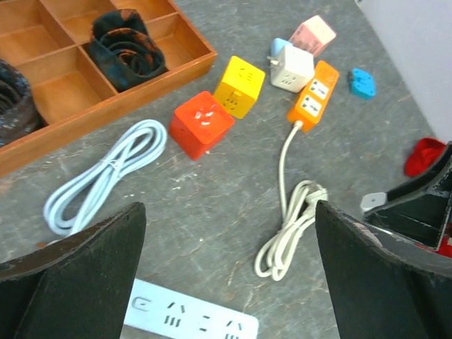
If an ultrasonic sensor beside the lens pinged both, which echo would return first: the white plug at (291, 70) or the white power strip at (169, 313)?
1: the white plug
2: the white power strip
2: the white power strip
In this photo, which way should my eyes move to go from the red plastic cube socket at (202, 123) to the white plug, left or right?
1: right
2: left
1: right
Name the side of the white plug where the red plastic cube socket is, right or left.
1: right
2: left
2: left
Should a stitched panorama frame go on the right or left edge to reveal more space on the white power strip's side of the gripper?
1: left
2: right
1: left
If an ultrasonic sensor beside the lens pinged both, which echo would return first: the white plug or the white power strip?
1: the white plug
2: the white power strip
2: the white power strip
